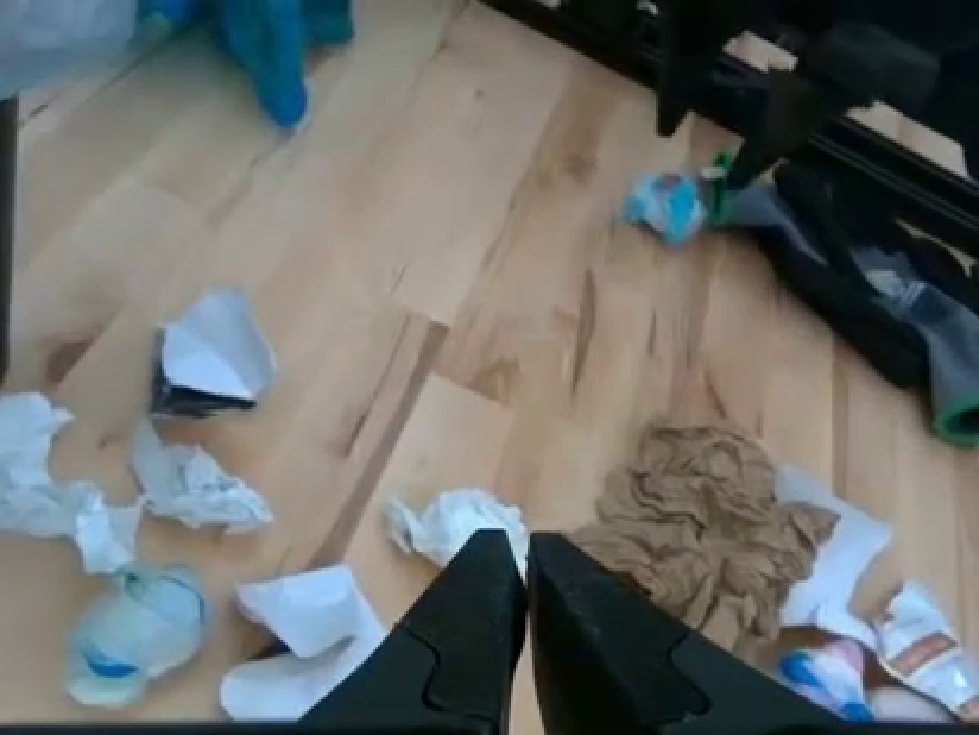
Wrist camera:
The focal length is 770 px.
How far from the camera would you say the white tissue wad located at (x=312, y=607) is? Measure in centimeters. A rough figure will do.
27 centimeters

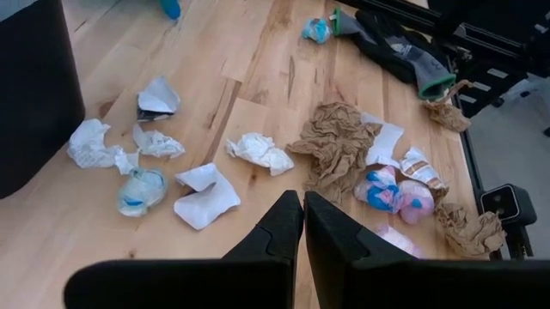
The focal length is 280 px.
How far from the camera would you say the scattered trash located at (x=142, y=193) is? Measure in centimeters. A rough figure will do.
25 centimeters

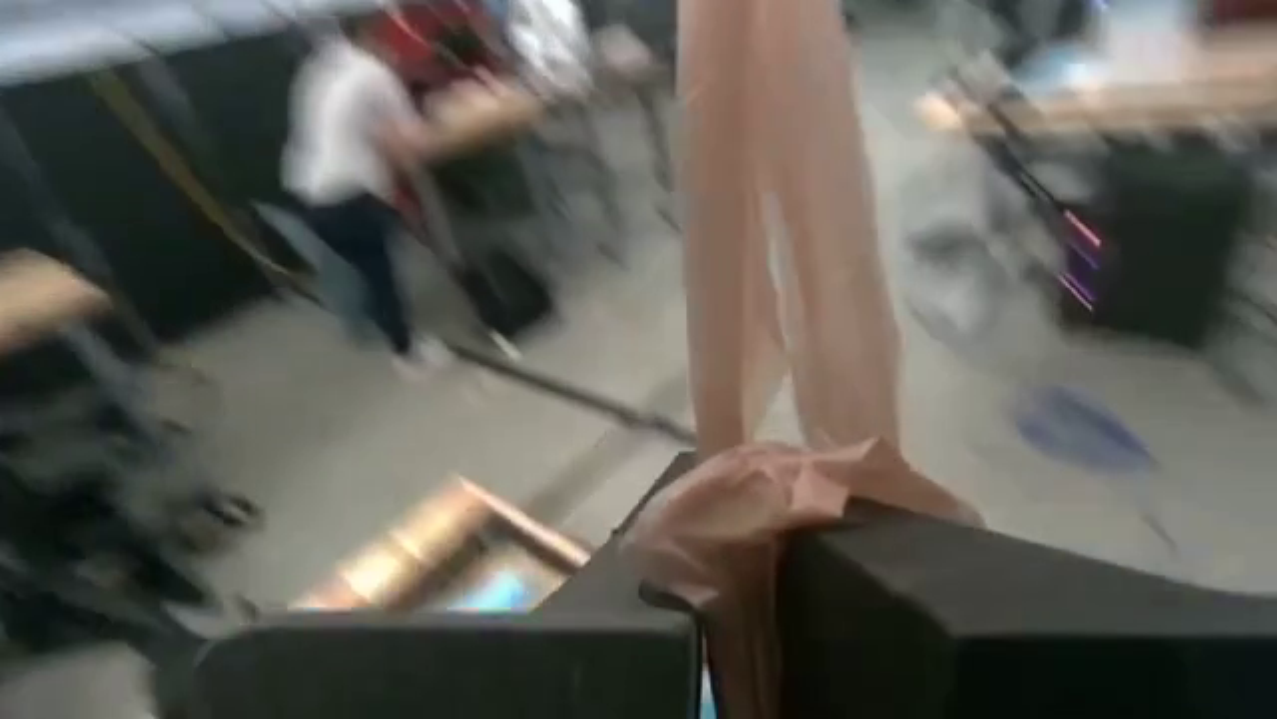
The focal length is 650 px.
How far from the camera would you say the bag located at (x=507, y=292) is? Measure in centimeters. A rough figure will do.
333 centimeters

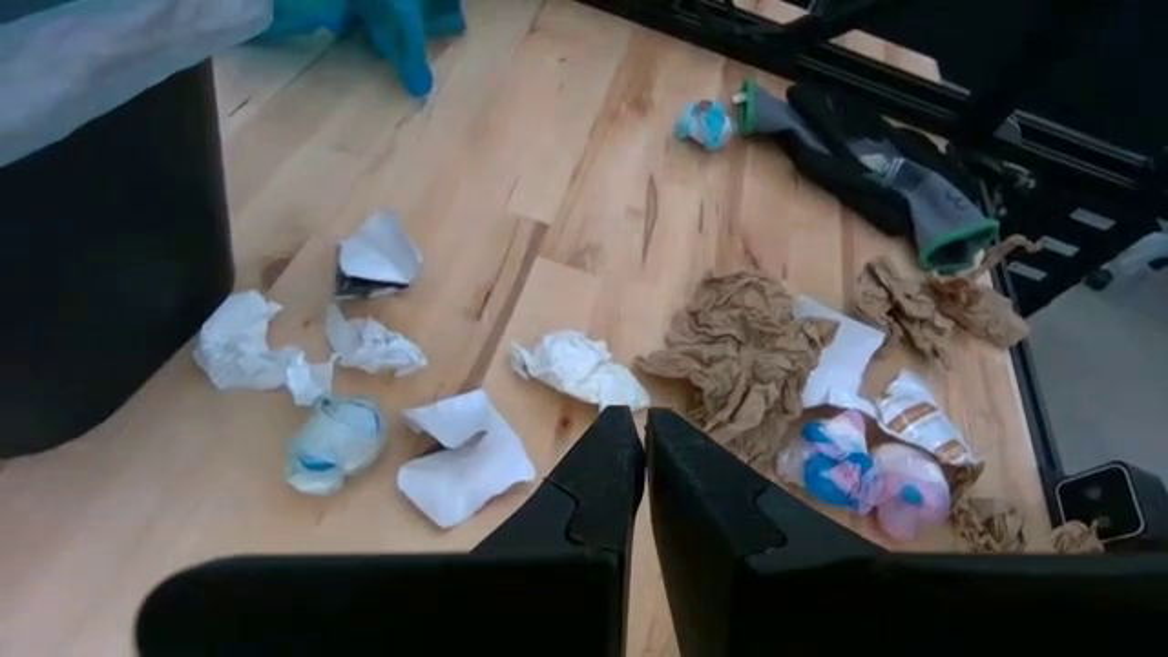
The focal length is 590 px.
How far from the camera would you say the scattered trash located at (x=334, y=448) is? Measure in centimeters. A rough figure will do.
26 centimeters

